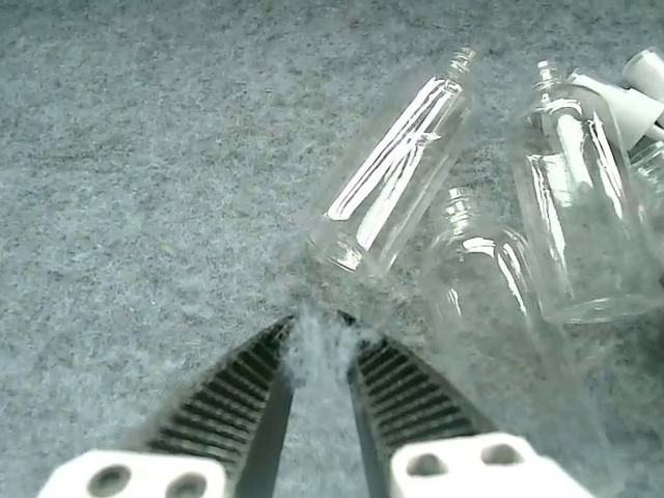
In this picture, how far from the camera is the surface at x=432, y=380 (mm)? The camera is 101 millimetres from the surface at x=432, y=380.
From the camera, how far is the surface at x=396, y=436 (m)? Approximately 0.087 metres.
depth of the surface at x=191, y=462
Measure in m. That's 0.076 metres.
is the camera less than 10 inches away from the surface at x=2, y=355 Yes
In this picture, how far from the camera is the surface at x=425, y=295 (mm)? Depth: 195 millimetres.
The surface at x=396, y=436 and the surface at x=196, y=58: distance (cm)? It's about 23.1 centimetres.
